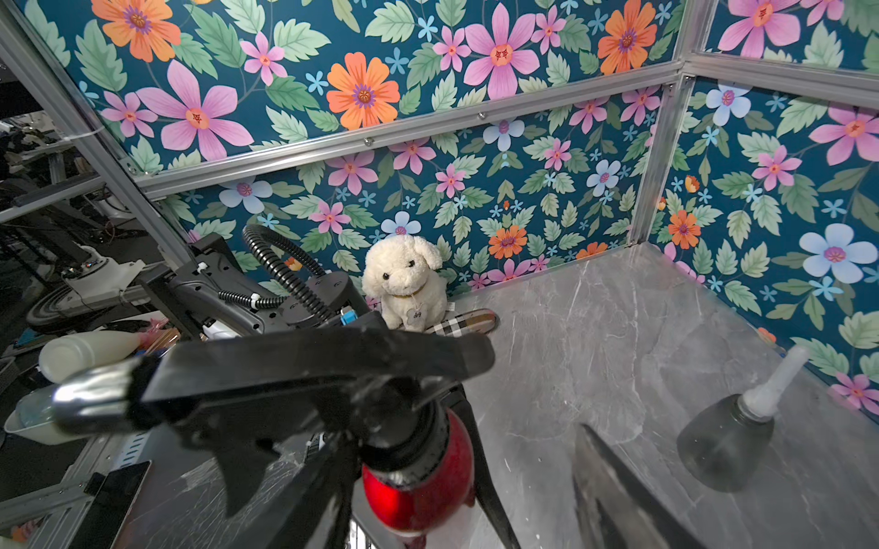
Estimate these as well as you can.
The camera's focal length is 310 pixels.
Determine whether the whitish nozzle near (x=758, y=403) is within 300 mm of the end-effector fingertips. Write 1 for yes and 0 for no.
0
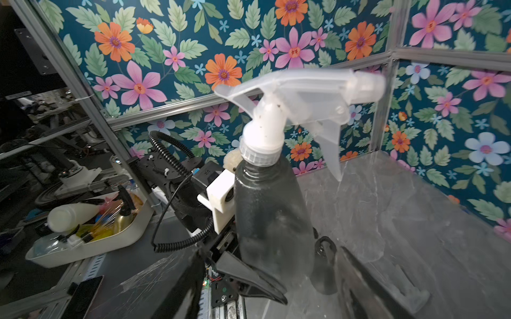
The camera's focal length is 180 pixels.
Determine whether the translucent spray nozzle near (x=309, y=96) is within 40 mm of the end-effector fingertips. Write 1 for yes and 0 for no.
0
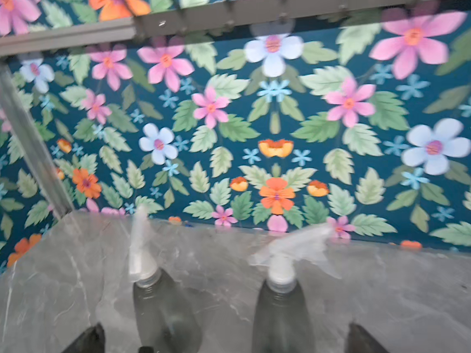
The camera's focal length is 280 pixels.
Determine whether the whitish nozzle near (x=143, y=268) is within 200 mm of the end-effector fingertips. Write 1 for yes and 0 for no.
0
